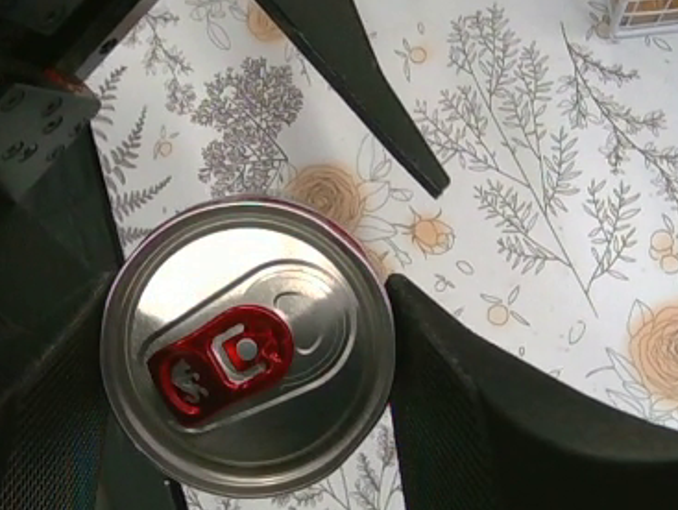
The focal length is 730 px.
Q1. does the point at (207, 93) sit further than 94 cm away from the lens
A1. no

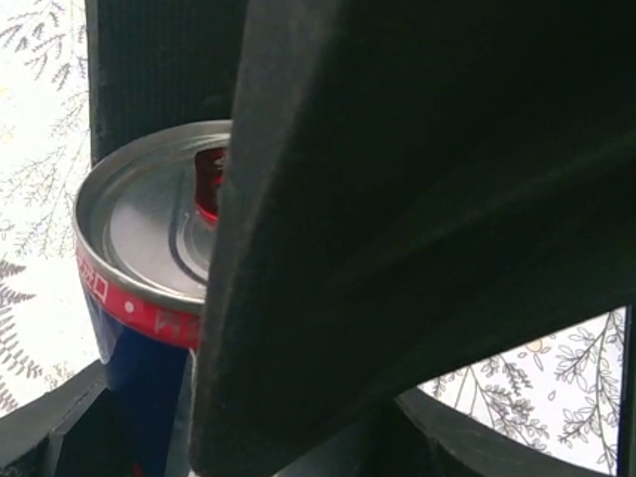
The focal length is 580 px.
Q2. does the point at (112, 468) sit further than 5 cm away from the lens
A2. yes

